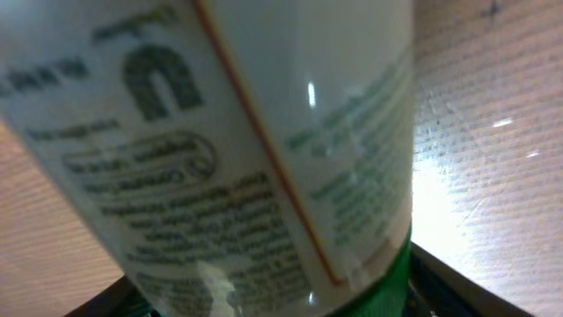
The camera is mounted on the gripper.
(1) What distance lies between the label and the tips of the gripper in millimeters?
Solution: About 64 mm
